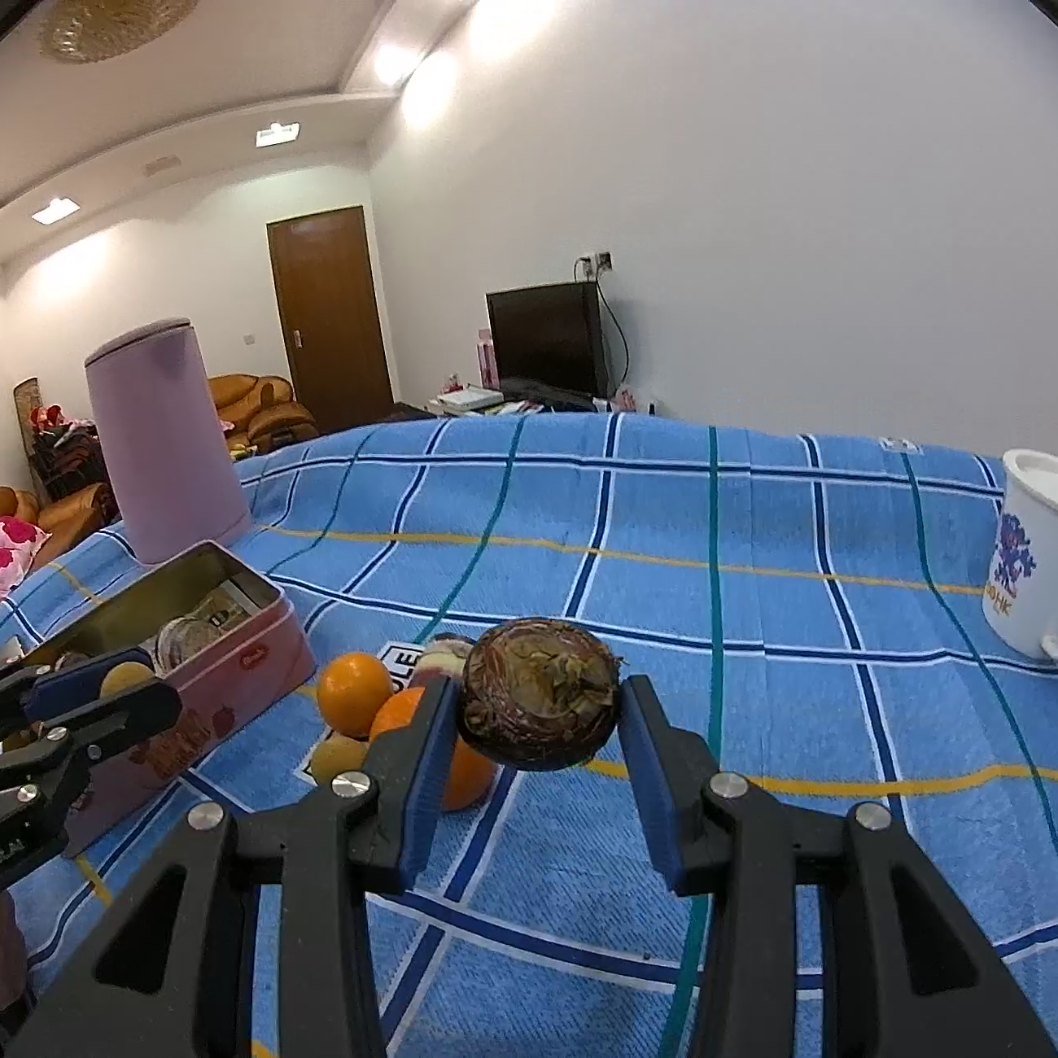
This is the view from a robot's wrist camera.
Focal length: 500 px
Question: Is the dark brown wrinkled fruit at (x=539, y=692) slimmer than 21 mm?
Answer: nope

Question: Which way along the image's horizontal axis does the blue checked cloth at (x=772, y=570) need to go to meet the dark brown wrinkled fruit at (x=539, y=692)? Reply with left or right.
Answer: left

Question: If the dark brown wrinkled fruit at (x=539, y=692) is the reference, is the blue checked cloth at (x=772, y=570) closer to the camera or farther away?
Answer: farther

